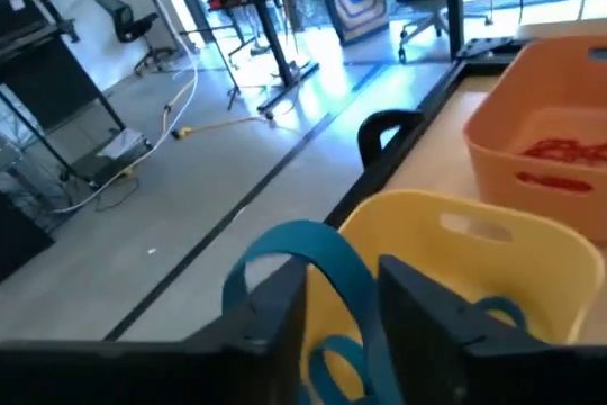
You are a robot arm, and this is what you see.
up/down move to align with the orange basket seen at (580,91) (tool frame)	Up 3.9 centimetres.
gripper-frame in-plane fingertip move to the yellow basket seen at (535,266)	Right 12.7 centimetres, down 5.5 centimetres.
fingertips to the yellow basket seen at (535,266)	17.1 centimetres.
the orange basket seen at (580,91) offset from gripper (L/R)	Right 26.4 centimetres.
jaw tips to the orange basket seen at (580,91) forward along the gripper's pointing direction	29.2 centimetres.
